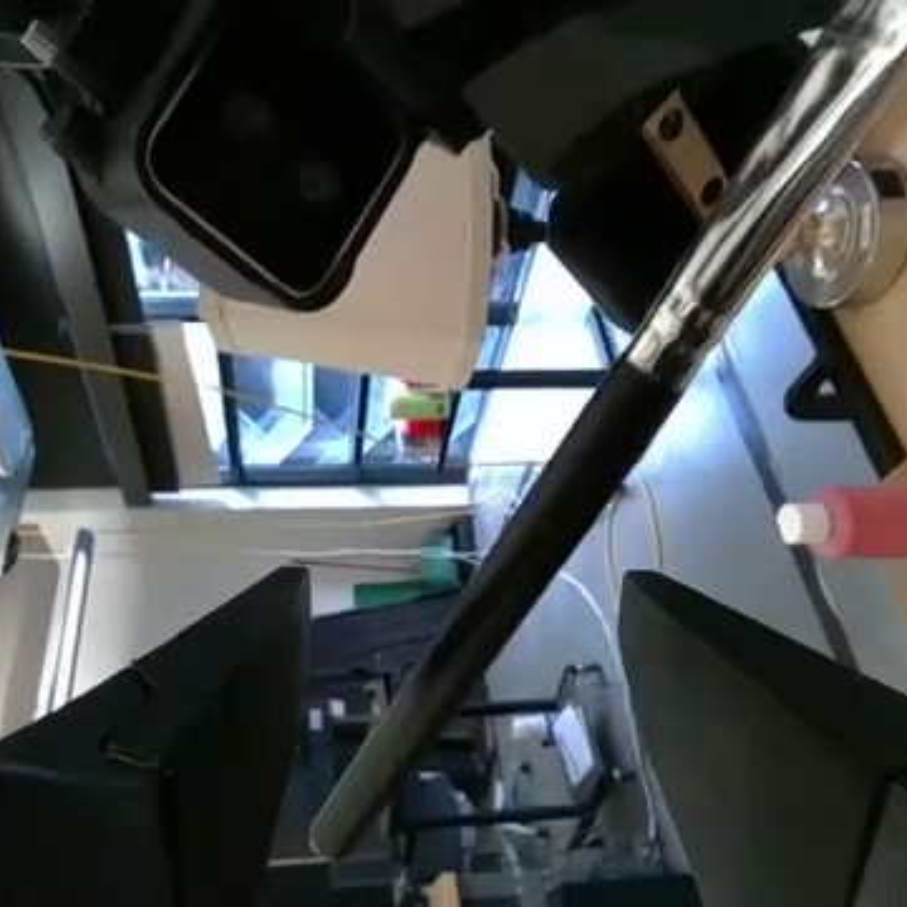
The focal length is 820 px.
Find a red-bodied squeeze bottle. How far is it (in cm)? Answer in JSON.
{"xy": [880, 520], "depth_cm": 53.7}
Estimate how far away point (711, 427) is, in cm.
263.2
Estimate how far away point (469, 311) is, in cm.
57.5
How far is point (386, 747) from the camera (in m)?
0.104
